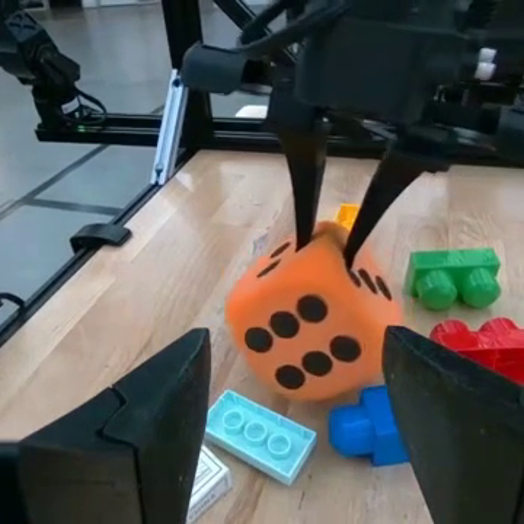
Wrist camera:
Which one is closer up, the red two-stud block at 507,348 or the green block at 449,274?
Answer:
the red two-stud block
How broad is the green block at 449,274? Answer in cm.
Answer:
approximately 4.0 cm
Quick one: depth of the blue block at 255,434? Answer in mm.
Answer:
approximately 274 mm
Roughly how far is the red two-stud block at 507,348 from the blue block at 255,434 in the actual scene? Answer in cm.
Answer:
approximately 15.9 cm
